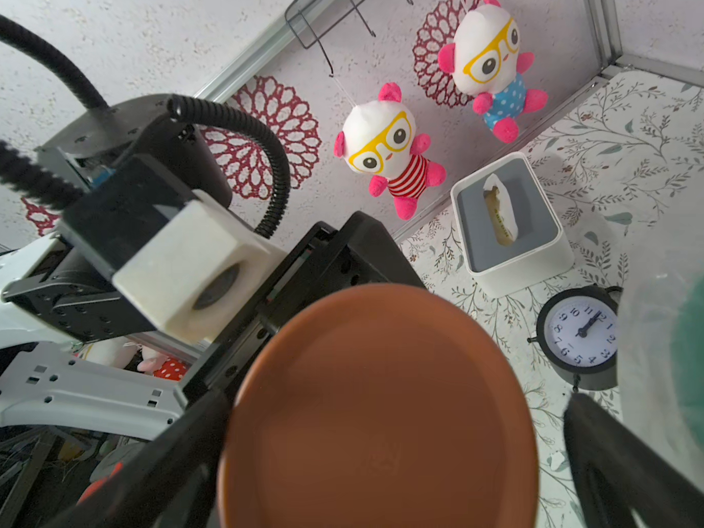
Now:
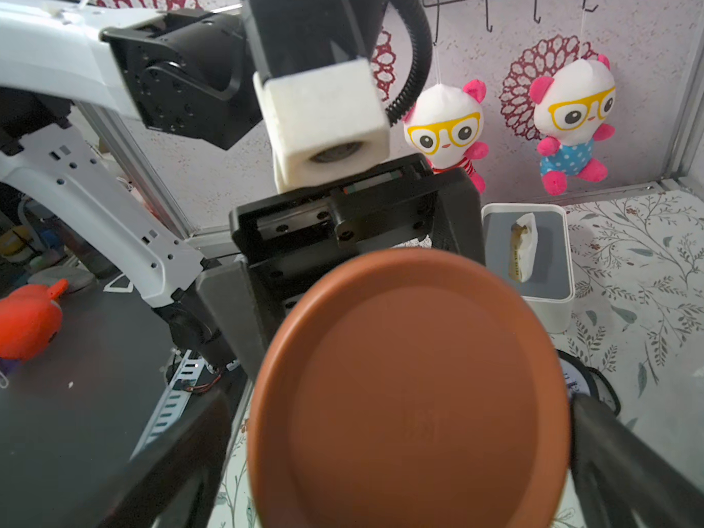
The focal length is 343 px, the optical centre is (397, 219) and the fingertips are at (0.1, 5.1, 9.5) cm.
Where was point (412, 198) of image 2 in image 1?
[330, 264]
